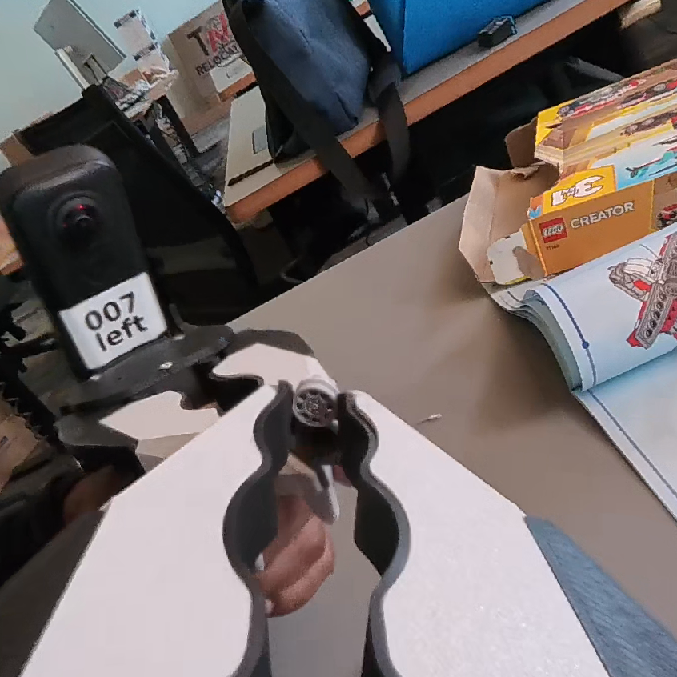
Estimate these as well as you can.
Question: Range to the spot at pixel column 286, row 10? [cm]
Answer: 102.5 centimeters

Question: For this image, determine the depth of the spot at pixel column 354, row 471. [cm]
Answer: 12.1 centimeters

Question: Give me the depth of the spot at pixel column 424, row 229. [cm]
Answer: 63.7 centimeters

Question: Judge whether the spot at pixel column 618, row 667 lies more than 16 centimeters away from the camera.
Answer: no

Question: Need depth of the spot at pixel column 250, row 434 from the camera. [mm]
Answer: 112 millimeters

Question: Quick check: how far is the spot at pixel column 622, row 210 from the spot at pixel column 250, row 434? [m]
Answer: 0.379 meters

